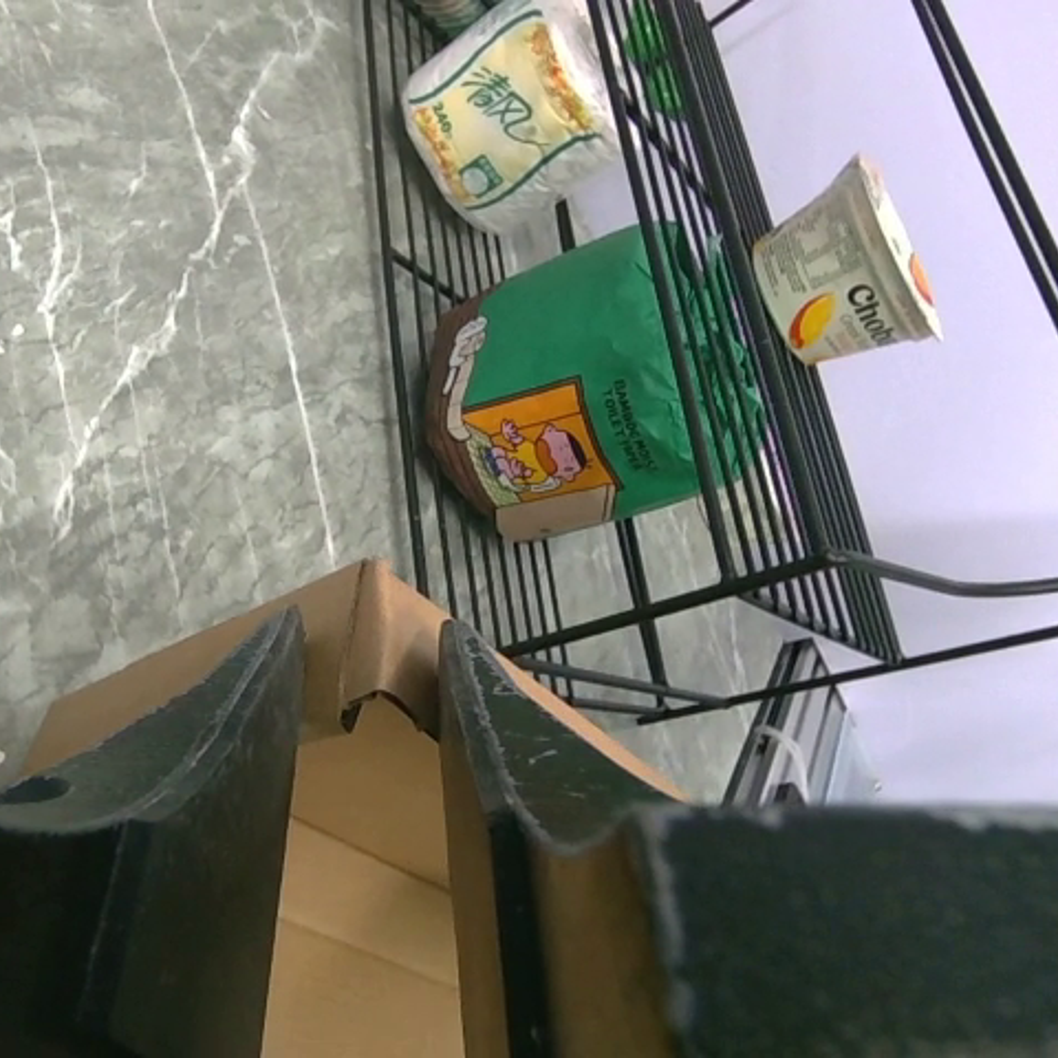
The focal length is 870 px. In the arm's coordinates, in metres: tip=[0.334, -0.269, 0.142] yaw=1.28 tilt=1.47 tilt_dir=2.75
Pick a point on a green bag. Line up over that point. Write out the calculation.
Green bag: pixel (556, 428)
Going straight down, the gripper lands at: (370, 637)
Error right in the picture ≈ 0.142 m
Error up in the picture ≈ 0.154 m
Picture right, in the arm's axes = (cos(yaw), sin(yaw)) = (cos(1.28), sin(1.28)) = (0.287, 0.958)
Picture up, in the arm's axes = (-sin(yaw), cos(yaw)) = (-0.958, 0.287)
Move = error right × picture right + error up × picture up = 0.142 × (0.287, 0.958) + 0.154 × (-0.958, 0.287) = (-0.107, 0.180) m
Goal = tip + move = (0.334, -0.269) + (-0.107, 0.180) = (0.227, -0.089) m
Distance to move = √((-0.107)² + 0.180²) = 0.209 m
Lined up before the move (within 0.02 m)? 0.209 ≥ 0.02, so no
